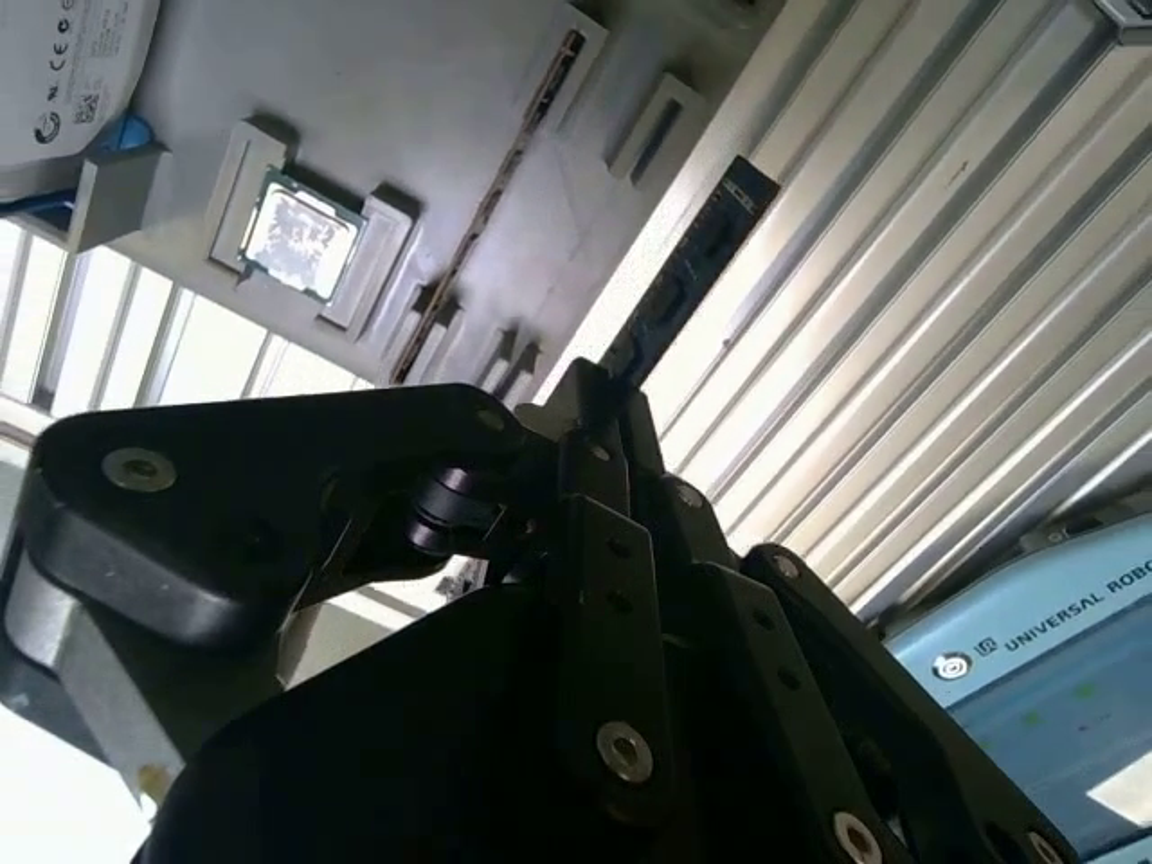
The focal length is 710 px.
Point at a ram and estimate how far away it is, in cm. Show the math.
Pixel: (693, 261)
Opposite edges: (613, 384), (758, 172)
Apparent size = sqrt((758 - 613)^2 + (384 - 172)^2) = 257 px
Real size ≈ 4.9 cm
Distance from the camera = focal length * real size / apparent size = 710 * 4.9 / 257 = 13.5 cm
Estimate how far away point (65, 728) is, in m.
0.074
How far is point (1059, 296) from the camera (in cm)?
27.5
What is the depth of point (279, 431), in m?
0.087
